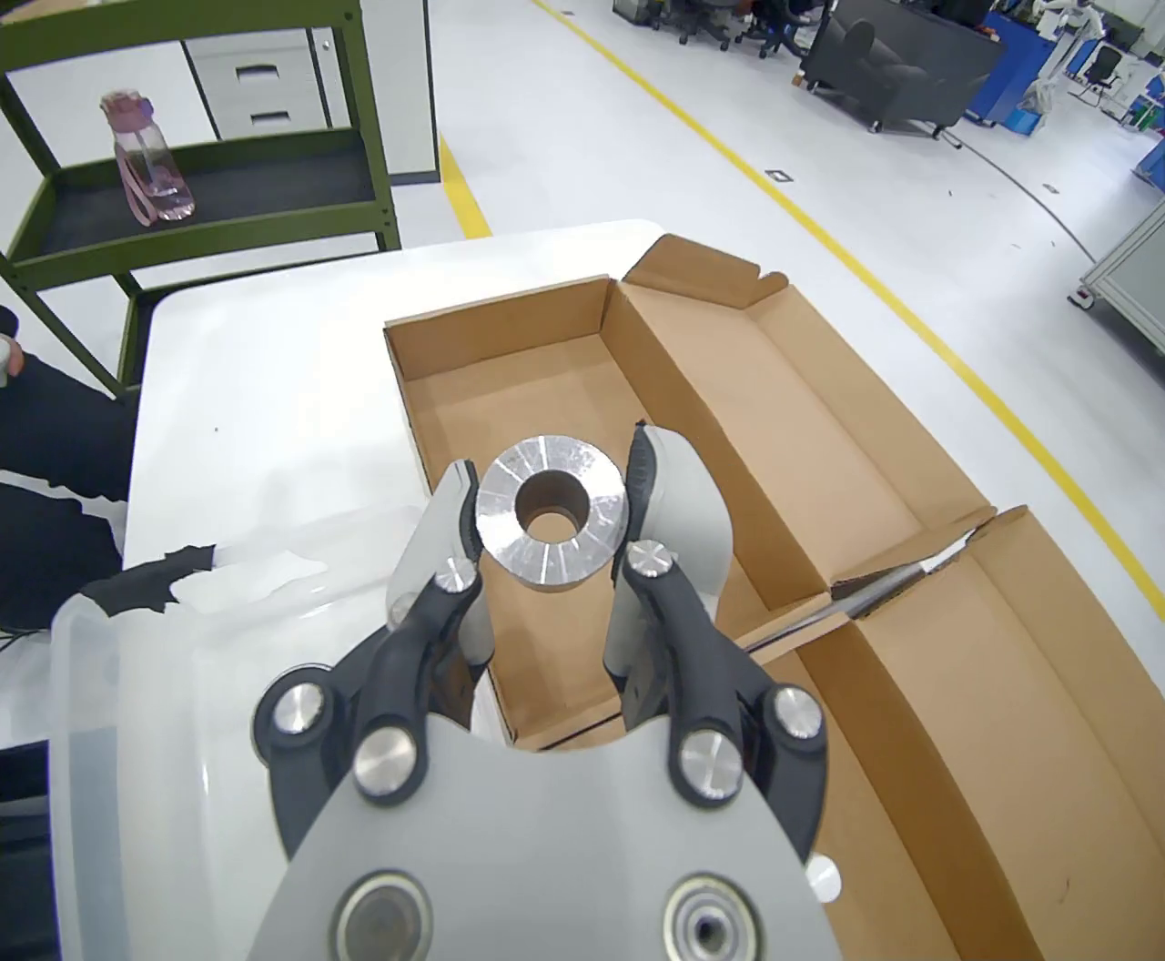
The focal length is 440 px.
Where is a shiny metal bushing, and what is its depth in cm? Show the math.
Pixel: (507, 491)
Endpoints: (499, 456), (606, 563)
Size in the image = sqrt((606 - 499)^2 + (563 - 456)^2) = 151 px
True size: about 4.0 cm
Distance = focal length * true size / size in the image = 440 * 4.0 / 151 = 11.7 cm
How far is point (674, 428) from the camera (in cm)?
37.0
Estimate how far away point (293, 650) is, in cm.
28.2
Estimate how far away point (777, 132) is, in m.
2.25
